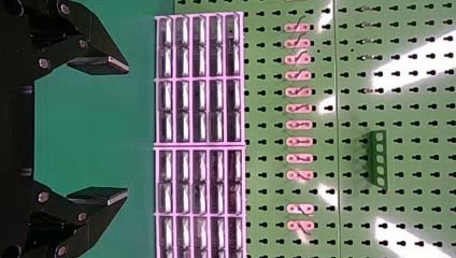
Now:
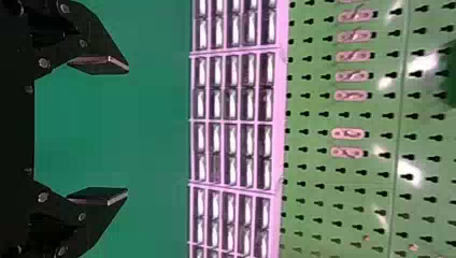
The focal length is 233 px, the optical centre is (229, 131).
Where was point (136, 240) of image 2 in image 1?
out of view
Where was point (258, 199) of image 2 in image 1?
out of view
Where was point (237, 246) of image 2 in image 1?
out of view
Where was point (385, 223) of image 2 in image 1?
out of view
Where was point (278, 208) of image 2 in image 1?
out of view
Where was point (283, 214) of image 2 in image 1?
out of view
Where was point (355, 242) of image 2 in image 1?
out of view
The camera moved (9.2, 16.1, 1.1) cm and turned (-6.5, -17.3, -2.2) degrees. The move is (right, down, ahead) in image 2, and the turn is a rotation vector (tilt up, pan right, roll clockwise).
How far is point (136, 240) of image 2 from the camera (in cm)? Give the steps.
Same point in image 1: out of view, so can't triangulate
Depth by eye ~ 46.7 cm
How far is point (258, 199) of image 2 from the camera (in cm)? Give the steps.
Same point in image 1: out of view, so can't triangulate
Depth by eye ~ 55.0 cm
